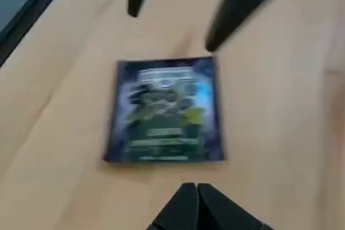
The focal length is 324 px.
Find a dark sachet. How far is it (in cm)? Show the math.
Position in the image: (165, 110)
Opposite edges: (110, 113), (219, 108)
Size in the image = sqrt((219 - 110)^2 + (113 - 108)^2) = 109 px
Physical size: about 6.4 cm
Distance = focal length * physical size / size in the image = 324 * 6.4 / 109 = 19.0 cm
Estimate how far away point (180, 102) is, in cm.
18.9
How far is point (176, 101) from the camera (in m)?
0.190
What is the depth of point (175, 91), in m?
0.194
